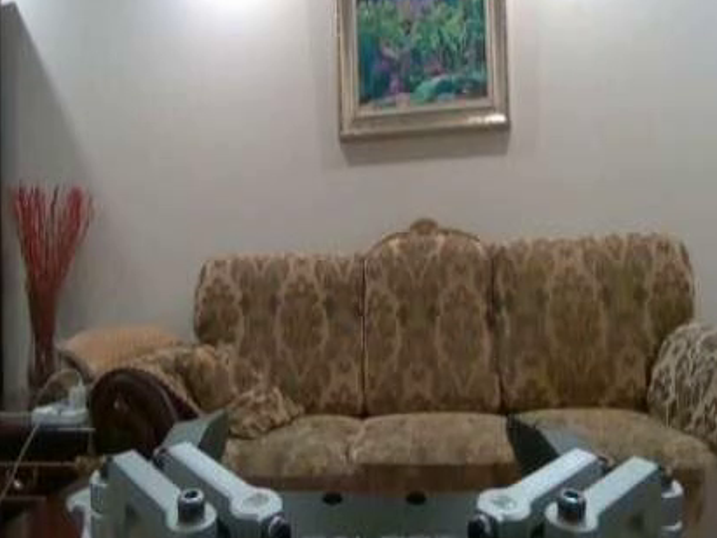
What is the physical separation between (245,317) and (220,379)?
0.429 m

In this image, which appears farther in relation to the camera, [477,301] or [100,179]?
[100,179]

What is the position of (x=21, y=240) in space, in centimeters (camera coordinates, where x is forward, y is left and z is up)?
(270.9, 166.2, 10.7)

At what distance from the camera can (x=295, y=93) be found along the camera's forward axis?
2829 mm

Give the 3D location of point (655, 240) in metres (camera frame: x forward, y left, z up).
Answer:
(2.375, -1.214, 0.091)

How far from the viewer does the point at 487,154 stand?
2.739 metres

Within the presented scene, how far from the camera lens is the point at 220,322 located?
8.177 ft

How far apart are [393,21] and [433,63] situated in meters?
0.252

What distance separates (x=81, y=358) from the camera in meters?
2.321

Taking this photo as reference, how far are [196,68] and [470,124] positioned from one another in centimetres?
140.8

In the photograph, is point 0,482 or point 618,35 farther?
point 618,35

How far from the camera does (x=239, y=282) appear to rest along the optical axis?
2.520 m

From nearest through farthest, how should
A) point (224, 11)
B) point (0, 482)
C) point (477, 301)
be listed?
1. point (0, 482)
2. point (477, 301)
3. point (224, 11)

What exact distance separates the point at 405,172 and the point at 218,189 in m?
0.946

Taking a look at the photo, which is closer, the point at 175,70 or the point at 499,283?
the point at 499,283

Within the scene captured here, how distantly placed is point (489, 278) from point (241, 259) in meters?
1.092

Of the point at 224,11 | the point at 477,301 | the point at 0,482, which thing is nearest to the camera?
the point at 0,482

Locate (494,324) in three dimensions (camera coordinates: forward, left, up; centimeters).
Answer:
(240.9, -56.6, -17.0)

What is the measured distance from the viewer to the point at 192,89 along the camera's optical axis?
2881 mm

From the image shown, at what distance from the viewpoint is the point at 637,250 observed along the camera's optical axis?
7.762 ft

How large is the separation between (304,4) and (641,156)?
67.10 inches

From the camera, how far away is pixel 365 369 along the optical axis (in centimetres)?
241.2

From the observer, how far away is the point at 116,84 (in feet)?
9.583
